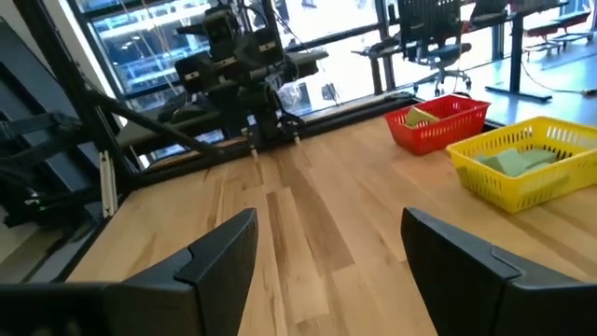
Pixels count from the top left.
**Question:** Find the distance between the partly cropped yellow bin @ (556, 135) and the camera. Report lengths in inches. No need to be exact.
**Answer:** 16 inches.

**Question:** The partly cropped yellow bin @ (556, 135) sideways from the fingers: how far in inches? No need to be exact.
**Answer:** 13 inches right.

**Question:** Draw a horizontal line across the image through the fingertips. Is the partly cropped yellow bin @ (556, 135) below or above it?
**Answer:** Above.

